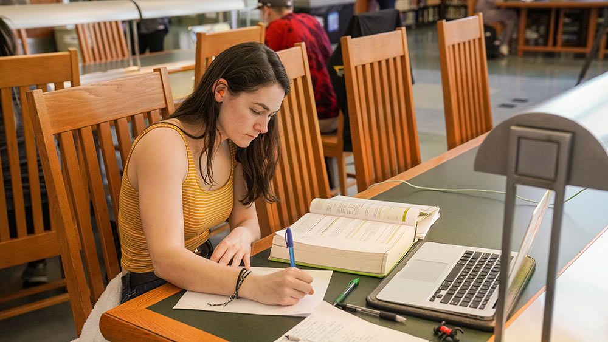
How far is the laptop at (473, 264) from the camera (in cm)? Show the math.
Opposite edges: (375, 298), (539, 228)
True size across the line of sight ≈ 30.7 cm
Size in the image = sqrt((539 - 375)^2 + (298 - 228)^2) = 178 px
Focal length ≈ 590 px
Depth = focal length * true size / size in the image = 590 * 30.7 / 178 = 101.8 cm
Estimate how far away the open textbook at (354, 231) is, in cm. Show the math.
Opposite edges: (269, 259), (439, 209)
True size across the line of sight ≈ 35.7 cm
Size in the image = sqrt((439 - 269)^2 + (259 - 209)^2) = 177 px
Depth = focal length * true size / size in the image = 590 * 35.7 / 177 = 119.0 cm
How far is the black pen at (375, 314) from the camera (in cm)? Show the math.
Opposite edges: (336, 304), (406, 320)
True size across the line of sight ≈ 11.5 cm
Size in the image = sqrt((406 - 336)^2 + (320 - 304)^2) = 72 px
Depth = focal length * true size / size in the image = 590 * 11.5 / 72 = 94.2 cm
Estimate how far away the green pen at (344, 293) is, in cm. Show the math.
Opposite edges: (358, 277), (334, 305)
True size across the line of sight ≈ 6.4 cm
Size in the image = sqrt((358 - 334)^2 + (305 - 277)^2) = 37 px
Depth = focal length * true size / size in the image = 590 * 6.4 / 37 = 102.1 cm
